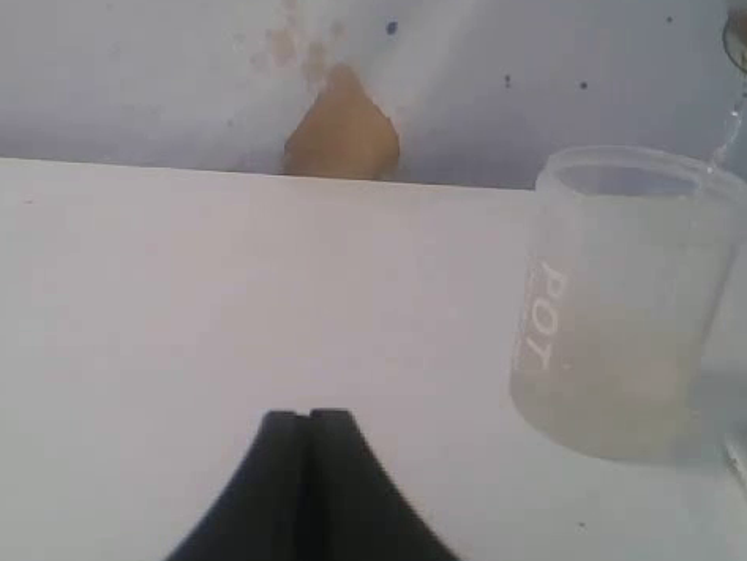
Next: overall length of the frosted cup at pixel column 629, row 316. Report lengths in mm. ~153 mm
